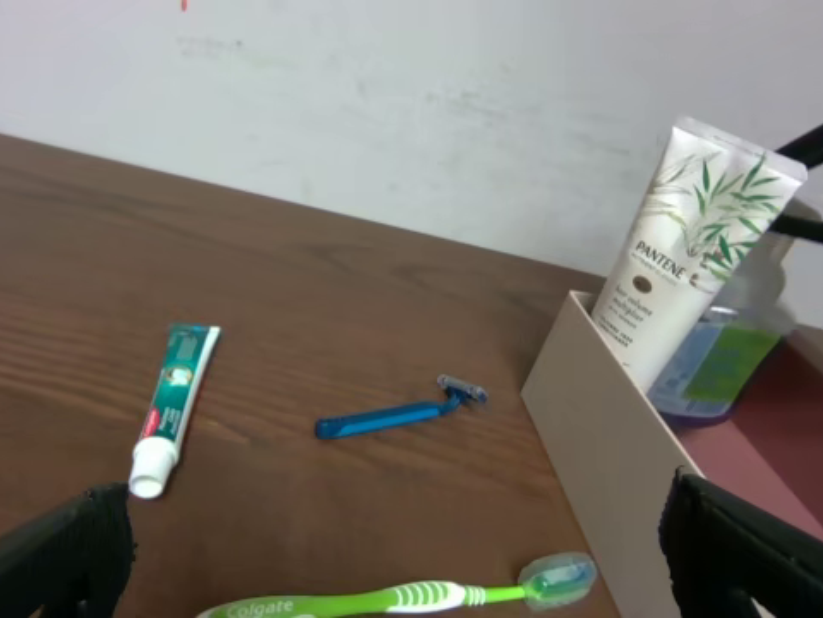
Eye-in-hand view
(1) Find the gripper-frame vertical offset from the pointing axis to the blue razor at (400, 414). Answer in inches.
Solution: down 6
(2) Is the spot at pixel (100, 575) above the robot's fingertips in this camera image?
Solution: no
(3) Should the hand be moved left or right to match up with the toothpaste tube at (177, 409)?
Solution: left
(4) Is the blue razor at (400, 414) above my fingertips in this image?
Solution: yes
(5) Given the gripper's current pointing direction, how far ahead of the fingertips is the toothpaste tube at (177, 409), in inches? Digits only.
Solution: 7
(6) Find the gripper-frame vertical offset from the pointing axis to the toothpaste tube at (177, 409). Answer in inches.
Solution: down 4
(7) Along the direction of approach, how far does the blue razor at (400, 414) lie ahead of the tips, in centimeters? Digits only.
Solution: 22
